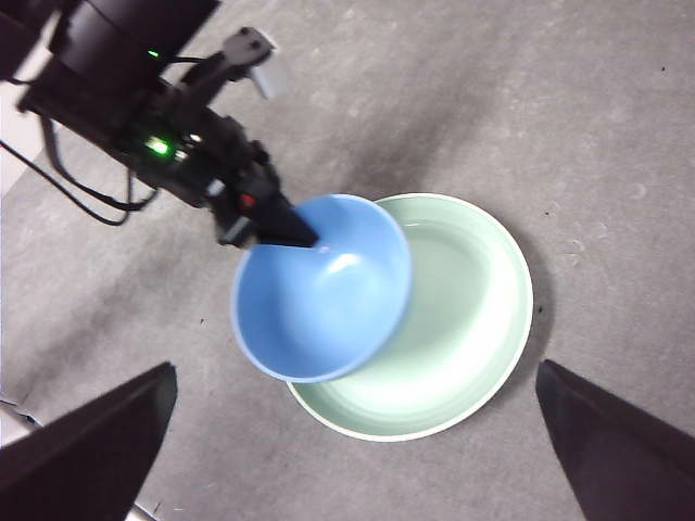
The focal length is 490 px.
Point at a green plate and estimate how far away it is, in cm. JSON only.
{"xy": [454, 350], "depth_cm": 35.6}
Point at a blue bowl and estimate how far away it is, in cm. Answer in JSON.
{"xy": [315, 309], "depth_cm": 38.8}
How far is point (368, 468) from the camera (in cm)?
34.0
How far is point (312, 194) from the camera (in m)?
0.492
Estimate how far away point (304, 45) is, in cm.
63.3
